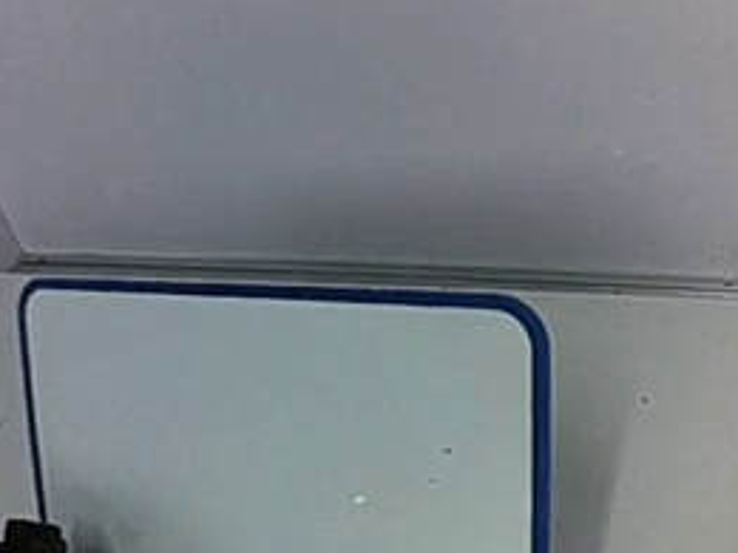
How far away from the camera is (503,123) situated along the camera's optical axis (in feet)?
2.190

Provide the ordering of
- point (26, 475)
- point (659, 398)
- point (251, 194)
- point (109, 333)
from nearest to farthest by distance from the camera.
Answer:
1. point (109, 333)
2. point (659, 398)
3. point (26, 475)
4. point (251, 194)

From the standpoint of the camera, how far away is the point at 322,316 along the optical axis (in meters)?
0.404

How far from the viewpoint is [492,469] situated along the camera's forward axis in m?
0.374

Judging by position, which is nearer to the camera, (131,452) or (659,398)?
(131,452)

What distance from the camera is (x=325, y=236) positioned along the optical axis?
803 millimetres

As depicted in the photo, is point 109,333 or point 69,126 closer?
point 109,333

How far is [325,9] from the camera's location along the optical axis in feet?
2.169

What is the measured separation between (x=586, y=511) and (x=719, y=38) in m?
0.298

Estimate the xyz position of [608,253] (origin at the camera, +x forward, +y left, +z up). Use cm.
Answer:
(70.5, -17.6, 1.7)

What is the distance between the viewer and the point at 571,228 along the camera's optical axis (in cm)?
70.4

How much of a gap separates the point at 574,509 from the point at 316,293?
0.746 ft

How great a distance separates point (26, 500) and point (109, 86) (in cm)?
34.0

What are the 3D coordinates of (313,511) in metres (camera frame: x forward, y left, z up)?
(0.422, 0.025, -0.103)

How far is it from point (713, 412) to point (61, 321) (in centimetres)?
38.1

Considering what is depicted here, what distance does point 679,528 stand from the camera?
506 millimetres

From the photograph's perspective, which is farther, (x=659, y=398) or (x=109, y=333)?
(x=659, y=398)

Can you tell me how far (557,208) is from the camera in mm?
697

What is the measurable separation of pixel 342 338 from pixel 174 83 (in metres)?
0.420

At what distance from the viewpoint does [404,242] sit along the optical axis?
773 millimetres

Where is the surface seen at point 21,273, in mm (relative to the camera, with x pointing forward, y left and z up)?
(938, 348, 4)

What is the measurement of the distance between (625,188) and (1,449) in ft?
1.655

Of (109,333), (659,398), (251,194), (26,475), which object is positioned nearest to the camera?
(109,333)
